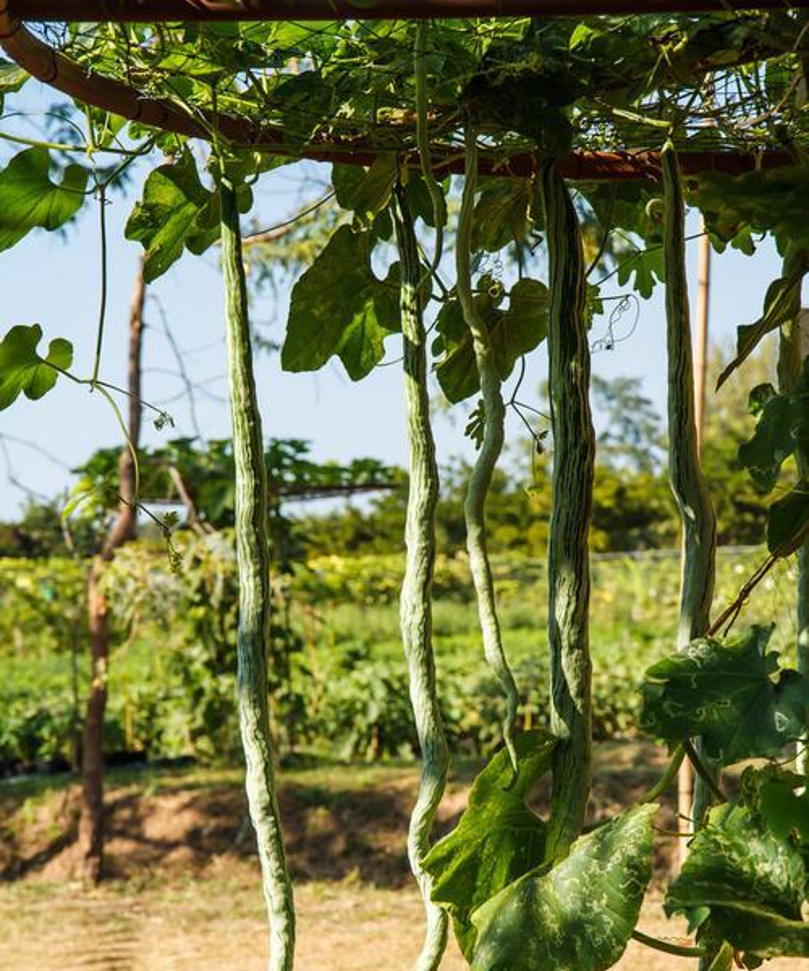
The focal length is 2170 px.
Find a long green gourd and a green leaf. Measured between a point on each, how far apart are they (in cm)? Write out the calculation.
Long green gourd: pixel (568, 513), depth ≈ 208.9 cm
Green leaf: pixel (492, 835), depth ≈ 212.6 cm
Difference in the image plane ≈ 32.4 cm
Depth difference = 212.6 - 208.9 = 3.7 cm
Total distance = √(difference in the image plane² + depth difference²) = √(32.4² + 3.7²) = 32.6 cm
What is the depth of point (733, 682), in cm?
202.4
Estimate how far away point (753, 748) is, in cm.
197.9
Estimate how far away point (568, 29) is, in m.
2.146
